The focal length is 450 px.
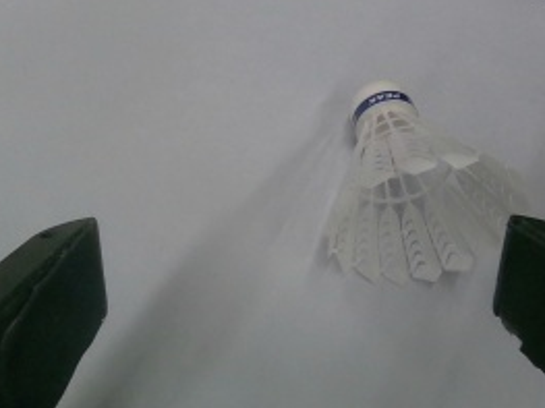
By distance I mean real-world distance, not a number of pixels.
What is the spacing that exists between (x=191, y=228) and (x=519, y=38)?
230mm

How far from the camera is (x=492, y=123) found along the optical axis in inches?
9.04

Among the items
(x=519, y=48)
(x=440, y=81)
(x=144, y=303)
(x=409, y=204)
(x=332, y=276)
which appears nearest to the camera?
(x=144, y=303)

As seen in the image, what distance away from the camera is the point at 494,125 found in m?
0.229

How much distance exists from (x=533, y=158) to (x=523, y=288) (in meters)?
0.174

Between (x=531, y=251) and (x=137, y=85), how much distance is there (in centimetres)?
15.5

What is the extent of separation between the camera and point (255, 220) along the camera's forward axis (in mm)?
169

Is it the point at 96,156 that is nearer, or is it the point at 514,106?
the point at 96,156

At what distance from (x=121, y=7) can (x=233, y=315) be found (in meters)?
0.144

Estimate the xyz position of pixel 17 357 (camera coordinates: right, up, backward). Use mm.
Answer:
(-38, -23, -65)

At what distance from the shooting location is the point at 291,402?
0.143 meters

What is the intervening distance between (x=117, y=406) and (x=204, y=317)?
0.037m

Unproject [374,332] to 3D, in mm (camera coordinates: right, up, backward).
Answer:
(36, -46, -162)

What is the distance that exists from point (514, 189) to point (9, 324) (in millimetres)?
212

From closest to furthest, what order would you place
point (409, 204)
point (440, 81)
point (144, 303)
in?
point (144, 303), point (409, 204), point (440, 81)

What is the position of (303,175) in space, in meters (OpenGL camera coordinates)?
(0.012, 0.012, -0.185)

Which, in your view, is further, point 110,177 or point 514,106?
point 514,106

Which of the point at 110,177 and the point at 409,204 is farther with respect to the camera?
the point at 409,204

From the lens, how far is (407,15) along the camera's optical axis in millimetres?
250

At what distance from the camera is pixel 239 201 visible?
0.560 ft

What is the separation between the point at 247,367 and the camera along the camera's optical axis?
144 millimetres

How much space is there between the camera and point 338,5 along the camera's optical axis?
0.239m

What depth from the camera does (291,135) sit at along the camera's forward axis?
19.2cm
